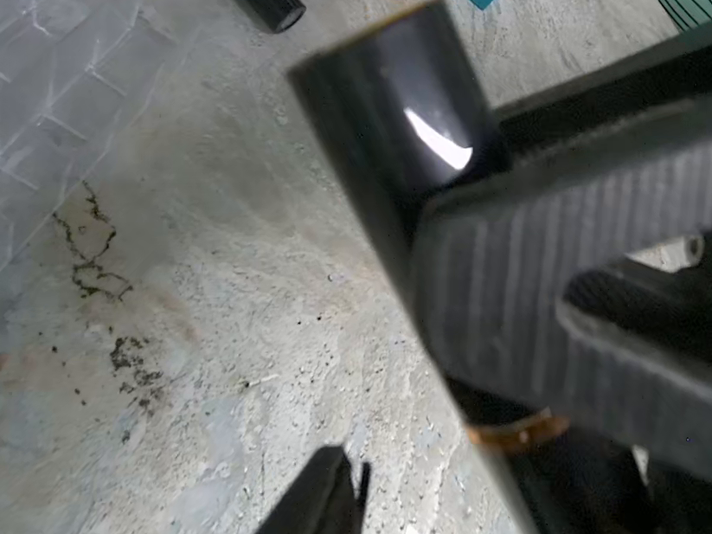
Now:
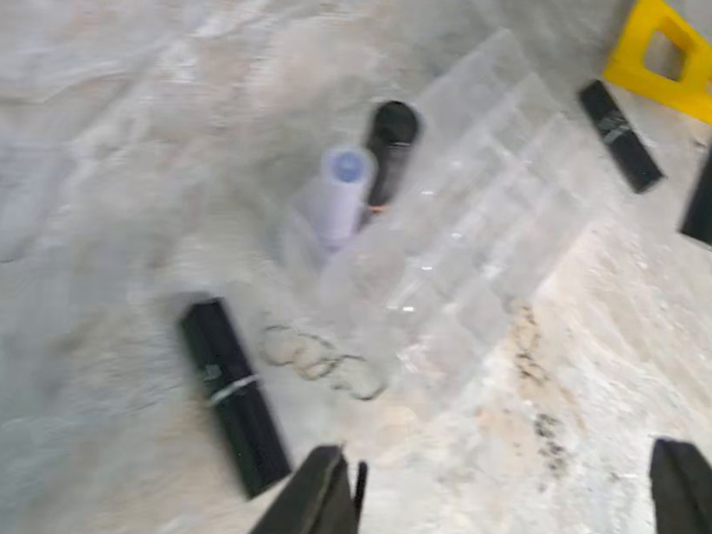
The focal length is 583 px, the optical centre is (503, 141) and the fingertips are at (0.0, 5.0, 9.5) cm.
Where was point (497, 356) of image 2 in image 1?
[34, 275]
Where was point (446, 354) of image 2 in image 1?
out of view
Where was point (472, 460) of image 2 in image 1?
out of view
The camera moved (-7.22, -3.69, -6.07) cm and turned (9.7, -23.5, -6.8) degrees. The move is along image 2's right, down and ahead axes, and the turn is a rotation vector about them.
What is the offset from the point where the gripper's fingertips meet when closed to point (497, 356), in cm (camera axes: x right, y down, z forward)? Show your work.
Match in image 1: (34, 275)
Lens distortion: small
Without the rotation = (34, 275) rotated by (-9.7, 23.5, 6.8) degrees = (318, 310)
Parallax in x = 318 - 497 = -179 px
Pixels from centre = 318 - 503 = -185 px
Depth = (focal length * move right - pixels from centre * move ahead) / parallax = (583 * (-7.22) - (-185) * (-6.07)) / (-179) = (-4209.26 - 1122.95) / (-179) = -5332.21 / (-179) = 29.8 cm
Right of the camera ≈ -0.3 cm
Down from the camera ≈ 10.2 cm
Offset = (right, down, depth) - fingertips = (-0.3, 10.2, 29.8) - (0.0, 5.0, 9.5) = (-0.3, 5.2, 20.3) cm
Between the fingers? no
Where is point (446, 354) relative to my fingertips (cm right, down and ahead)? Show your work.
Match in image 1: out of view, so can't triangulate
Depth by eye ≈ 28.7 cm
Right of the camera ≈ -2.8 cm
Down from the camera ≈ 9.8 cm
Offset = (right, down, depth) - fingertips = (-2.8, 9.8, 28.7) - (0.0, 5.0, 9.5) = (-2.8, 4.8, 19.2) cm
Between the fingers? no
